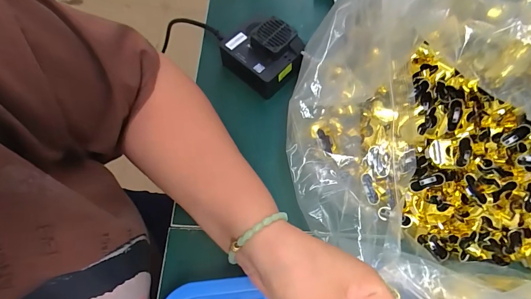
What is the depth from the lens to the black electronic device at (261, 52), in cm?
35.2
